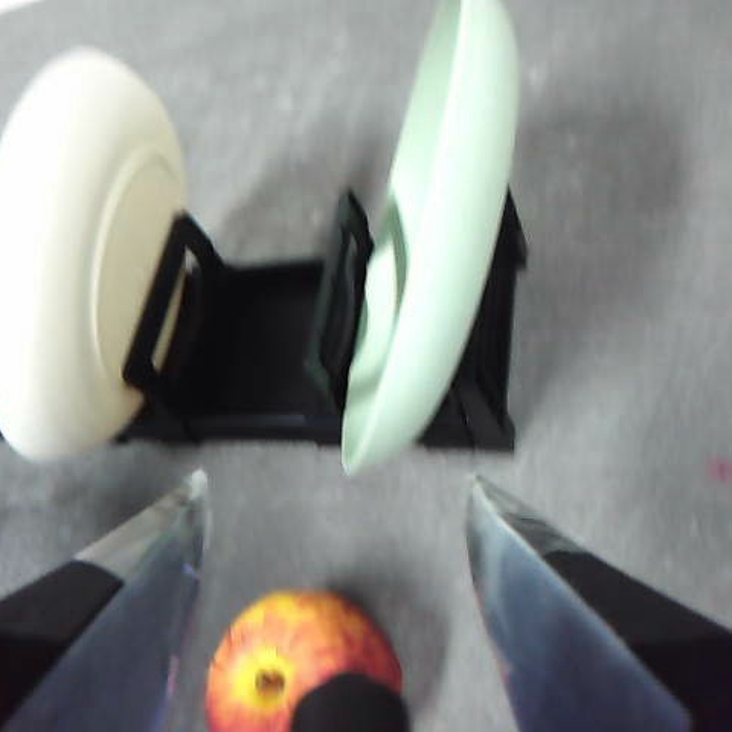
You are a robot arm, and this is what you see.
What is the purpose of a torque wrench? A torque wrench is used to tighten a nut or bolt to a specified torque.
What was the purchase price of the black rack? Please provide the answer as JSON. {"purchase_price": null, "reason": "The price of the black rack cannot be determined from the photograph."}
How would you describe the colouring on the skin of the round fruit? The skin has a mottled blend of red and orange, with a yellow patch around the dark spot at its end.
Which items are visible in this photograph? The photograph shows a cream-coloured dish, a pale green dish, a black rack, a red and yellow fruit resembling an apple, and the gripper's two fingers on a grey surface.
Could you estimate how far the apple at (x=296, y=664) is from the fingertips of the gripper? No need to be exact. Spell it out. Fourteen centimetres.
